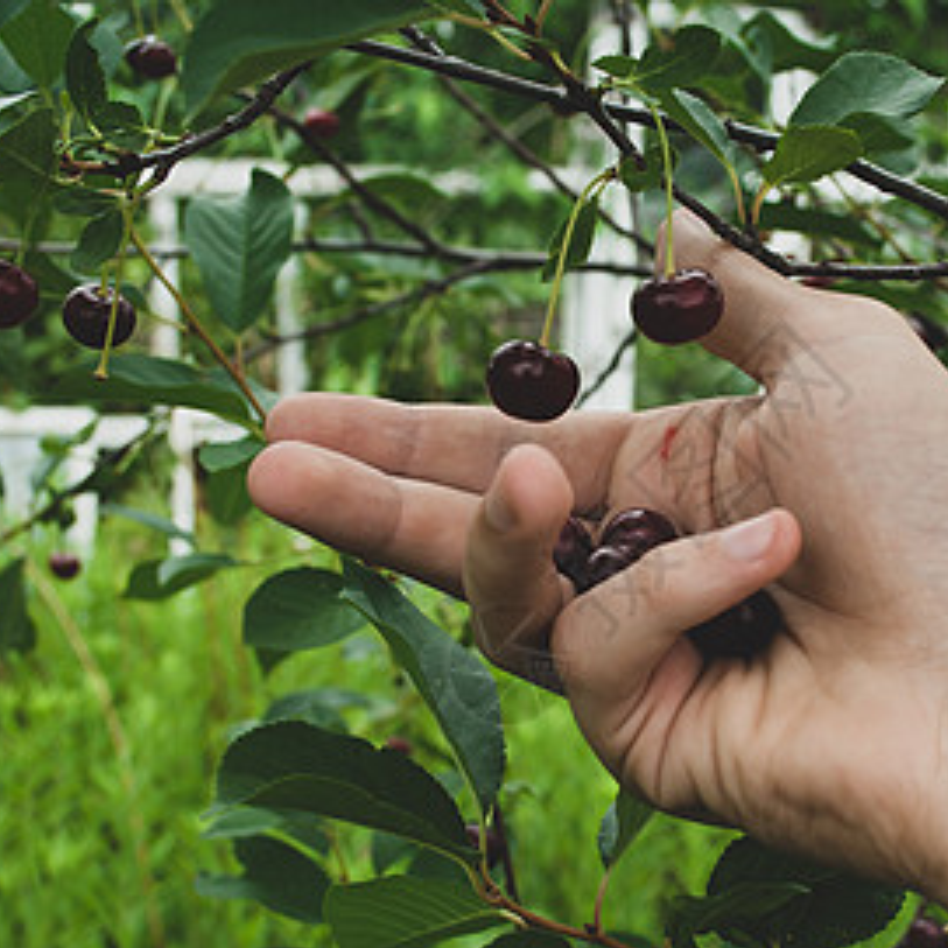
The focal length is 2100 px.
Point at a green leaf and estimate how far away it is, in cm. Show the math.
Position in the image: (341, 781)
Edges: (229, 750), (463, 820)
Size in pixels = √((463 - 229)² + (820 - 750)²) = 244 px
Actual size ≈ 5.7 cm
Depth = focal length × actual size / size in pixels = 2100 × 5.7 / 244 = 49.1 cm
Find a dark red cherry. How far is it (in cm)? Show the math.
Position in the image: (533, 383)
Edges: (487, 369), (578, 393)
Size in pixels = √((578 - 487)² + (393 - 369)²) = 94 px
Actual size ≈ 2.2 cm
Depth = focal length × actual size / size in pixels = 2100 × 2.2 / 94 = 49.1 cm
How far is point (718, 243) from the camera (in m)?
0.506
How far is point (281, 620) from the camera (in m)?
0.594
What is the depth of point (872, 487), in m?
0.490
